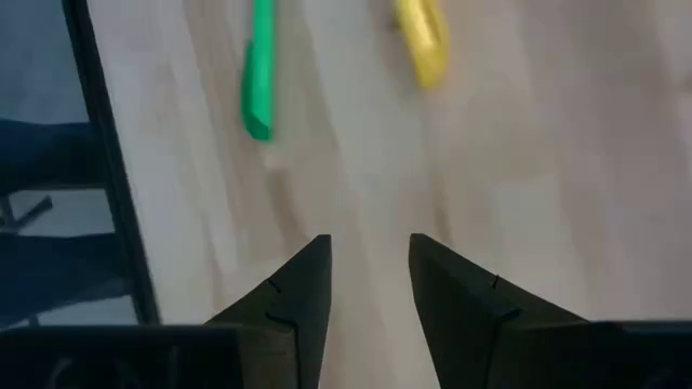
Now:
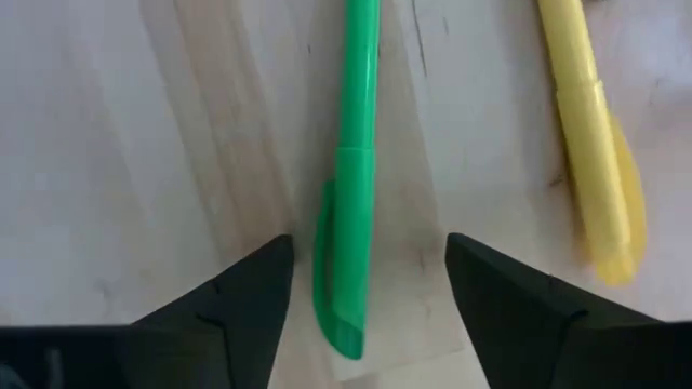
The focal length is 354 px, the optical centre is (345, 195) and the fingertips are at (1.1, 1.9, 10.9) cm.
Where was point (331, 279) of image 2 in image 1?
[250, 92]
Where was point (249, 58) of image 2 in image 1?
out of view
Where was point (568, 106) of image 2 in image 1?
out of view
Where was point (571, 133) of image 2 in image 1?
out of view
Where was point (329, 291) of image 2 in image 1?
[249, 100]
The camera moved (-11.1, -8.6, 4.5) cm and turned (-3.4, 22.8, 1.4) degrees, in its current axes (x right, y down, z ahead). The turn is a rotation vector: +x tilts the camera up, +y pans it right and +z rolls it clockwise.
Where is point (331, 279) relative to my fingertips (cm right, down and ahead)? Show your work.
In image 1: (250, 92)
Lens distortion: small
With the camera's turn undone = (250, 92) rotated by (3.4, -22.8, -1.4) degrees = (62, 47)
Parallax in x = 62 - 331 = -269 px
Pixels from centre = 62 - 345 = -283 px
Depth = (focal length · move right - pixels from centre · move ahead) / parallax = (354 · (-11.1) - (-283) · 4.5) / (-269) = (-3929.4 - (-1273.5)) / (-269) = -2655.9 / (-269) = 9.9 cm
Right of the camera = (x - centre x) · depth / focal length = (331 - 345) · 9.9 / 354 = -0.4 cm
Down from the camera = (y - centre y) · depth / focal length = (279 - 195) · 9.9 / 354 = 2.3 cm
Offset = (right, down, depth) - fingertips = (-0.4, 2.3, 9.9) - (1.1, 1.9, 10.9) = (-1.5, 0.4, -1.0) cm
Would the fingertips close on that exact spot? yes
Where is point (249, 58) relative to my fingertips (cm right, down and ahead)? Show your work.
In image 1: out of view, so can't triangulate
Depth ≈ 10.2 cm
Right of the camera = (x - centre x) · depth / focal length = (249 - 345) · 10.2 / 354 = -2.8 cm
Down from the camera = (y - centre y) · depth / focal length = (58 - 195) · 10.2 / 354 = -3.9 cm
Offset = (right, down, depth) - fingertips = (-2.8, -3.9, 10.2) - (1.1, 1.9, 10.9) = (-3.9, -5.8, -0.7) cm
Would the fingertips close on that exact spot? no
